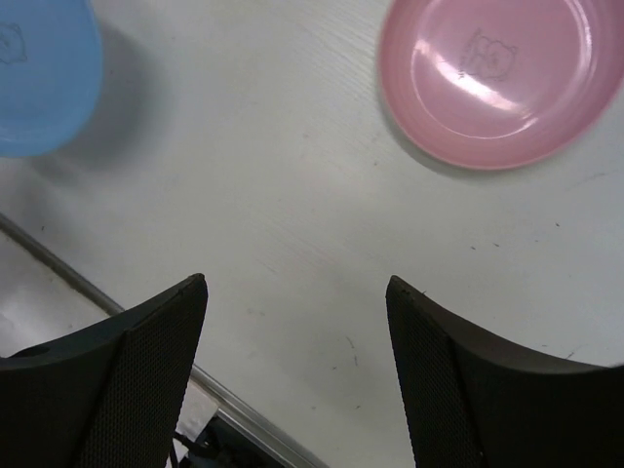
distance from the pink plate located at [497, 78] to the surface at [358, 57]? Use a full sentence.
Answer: Going straight from the pink plate located at [497, 78] to the surface at [358, 57] covers 0.133 m.
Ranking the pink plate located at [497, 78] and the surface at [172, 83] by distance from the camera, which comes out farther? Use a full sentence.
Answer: Out of the pink plate located at [497, 78] and the surface at [172, 83], the one further from the camera is the surface at [172, 83].
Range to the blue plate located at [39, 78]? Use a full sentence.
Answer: The distance between the lens and the blue plate located at [39, 78] is 0.339 m.
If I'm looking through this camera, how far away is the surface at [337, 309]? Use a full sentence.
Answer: From the lens, the surface at [337, 309] is about 0.417 m away.
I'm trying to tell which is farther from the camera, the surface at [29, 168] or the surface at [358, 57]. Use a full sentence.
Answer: Of the surface at [29, 168] and the surface at [358, 57], the more remote from the camera is the surface at [29, 168].
